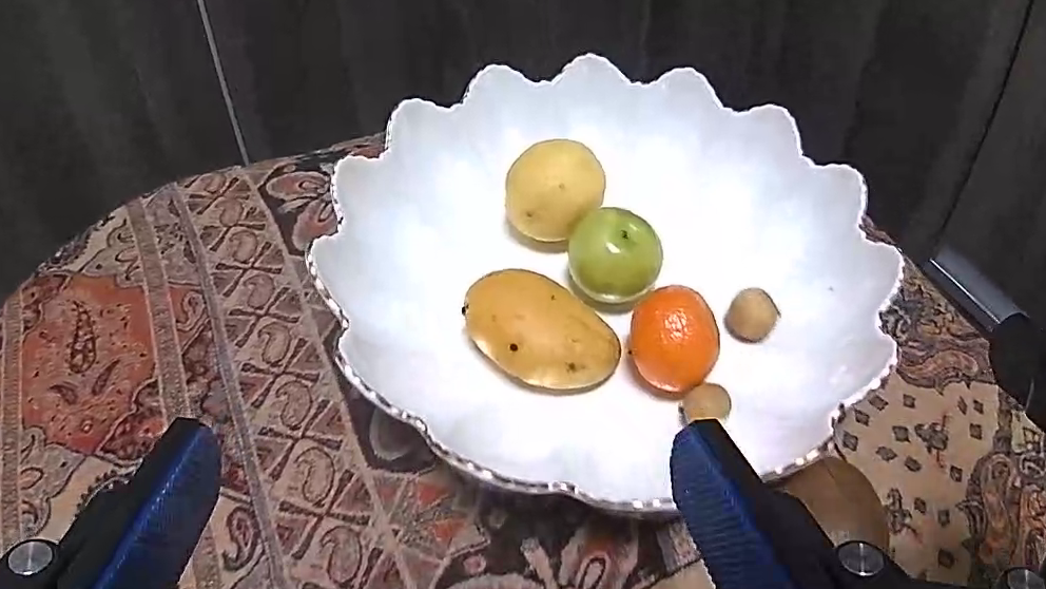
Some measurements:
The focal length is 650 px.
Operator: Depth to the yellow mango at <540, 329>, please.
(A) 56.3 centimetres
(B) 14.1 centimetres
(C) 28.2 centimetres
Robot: (C)
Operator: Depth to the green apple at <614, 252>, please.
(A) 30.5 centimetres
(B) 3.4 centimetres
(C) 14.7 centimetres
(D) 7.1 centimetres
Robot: (A)
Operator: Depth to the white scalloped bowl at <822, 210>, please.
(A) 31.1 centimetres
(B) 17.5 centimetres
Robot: (A)
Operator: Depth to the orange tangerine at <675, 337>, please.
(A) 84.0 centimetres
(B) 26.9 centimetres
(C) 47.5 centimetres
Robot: (B)
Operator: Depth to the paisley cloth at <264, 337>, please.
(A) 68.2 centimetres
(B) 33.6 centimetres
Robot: (B)
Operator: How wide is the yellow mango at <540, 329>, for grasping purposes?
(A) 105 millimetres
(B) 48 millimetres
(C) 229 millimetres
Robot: (B)
